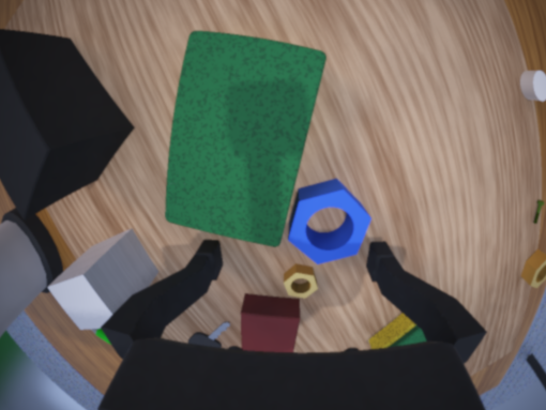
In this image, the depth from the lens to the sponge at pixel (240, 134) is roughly 10.9 cm.
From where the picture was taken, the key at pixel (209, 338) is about 19.3 cm away.
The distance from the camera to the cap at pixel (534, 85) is 8.9 cm.
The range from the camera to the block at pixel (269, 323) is 15.6 cm.
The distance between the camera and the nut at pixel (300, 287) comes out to 16.3 cm.
